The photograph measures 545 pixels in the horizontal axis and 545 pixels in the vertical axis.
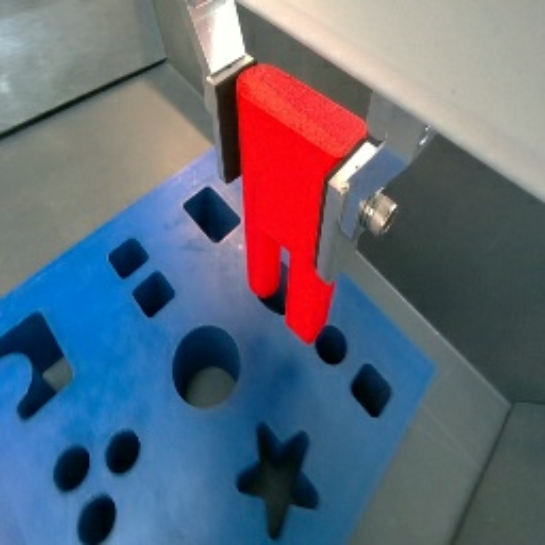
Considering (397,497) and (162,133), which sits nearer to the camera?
(397,497)

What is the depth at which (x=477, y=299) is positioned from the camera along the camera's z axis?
0.27 metres

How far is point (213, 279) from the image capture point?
0.788 ft

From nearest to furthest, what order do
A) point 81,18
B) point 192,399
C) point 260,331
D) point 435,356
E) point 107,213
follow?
point 260,331 → point 192,399 → point 435,356 → point 107,213 → point 81,18

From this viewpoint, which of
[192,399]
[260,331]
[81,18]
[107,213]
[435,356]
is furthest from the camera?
[81,18]

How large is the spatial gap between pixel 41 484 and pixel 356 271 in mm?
264

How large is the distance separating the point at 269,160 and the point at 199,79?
0.33 metres

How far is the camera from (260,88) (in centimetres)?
12.3

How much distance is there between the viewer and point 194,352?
0.780 ft

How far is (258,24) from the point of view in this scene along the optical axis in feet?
1.13

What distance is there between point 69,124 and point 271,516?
0.38 m

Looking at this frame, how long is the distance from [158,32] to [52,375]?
360mm

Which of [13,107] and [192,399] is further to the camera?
[13,107]

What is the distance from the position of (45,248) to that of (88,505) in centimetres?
20.1

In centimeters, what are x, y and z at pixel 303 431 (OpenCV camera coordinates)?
(2.2, 7.1, 19.7)

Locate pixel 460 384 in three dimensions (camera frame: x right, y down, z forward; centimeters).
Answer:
(16.1, 7.0, 27.3)

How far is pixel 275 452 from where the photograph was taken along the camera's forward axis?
207 mm

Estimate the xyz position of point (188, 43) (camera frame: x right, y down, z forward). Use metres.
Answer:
(-0.096, -0.211, 0.406)

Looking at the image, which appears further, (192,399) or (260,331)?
(192,399)

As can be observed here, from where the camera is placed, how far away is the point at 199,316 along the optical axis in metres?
0.23

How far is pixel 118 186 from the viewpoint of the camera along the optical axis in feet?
1.13

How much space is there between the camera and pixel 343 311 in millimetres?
236

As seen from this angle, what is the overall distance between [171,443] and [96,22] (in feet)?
1.34
